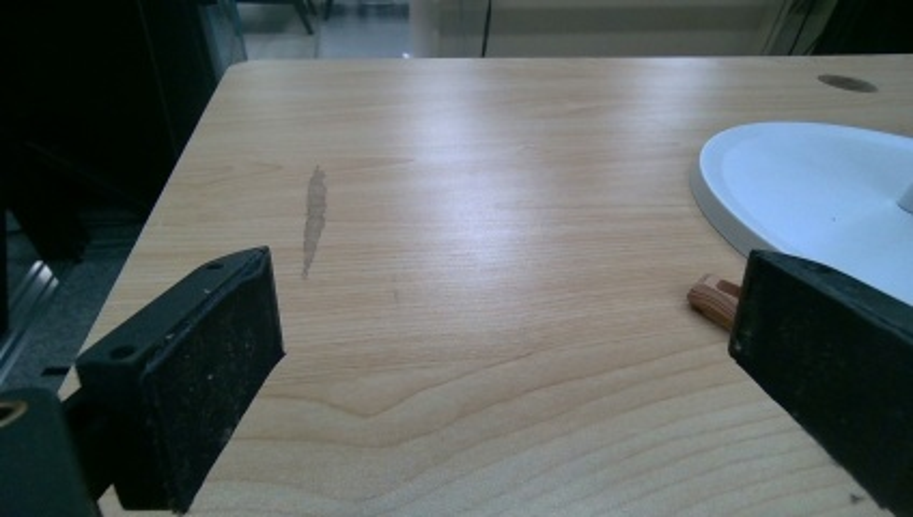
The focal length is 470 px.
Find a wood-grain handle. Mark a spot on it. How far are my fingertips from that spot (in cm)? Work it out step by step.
Where the fingertips would meet: pixel (498, 267), depth: about 11.2 cm
Wood-grain handle: pixel (713, 294), depth: about 17.5 cm
Forward = object depth - fingertip depth = 17.5 - 11.2 = 6.3 cm
Right of the fingertips: about 8.7 cm
Down from the fingertips: about 1.1 cm
Straight-line distance = sqrt(forward^2 + right^2 + down^2) = sqrt(6.3^2 + 8.7^2 + 1.1^2) = 10.8 cm
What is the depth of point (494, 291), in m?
0.186
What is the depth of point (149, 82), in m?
1.102
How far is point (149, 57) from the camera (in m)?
1.069
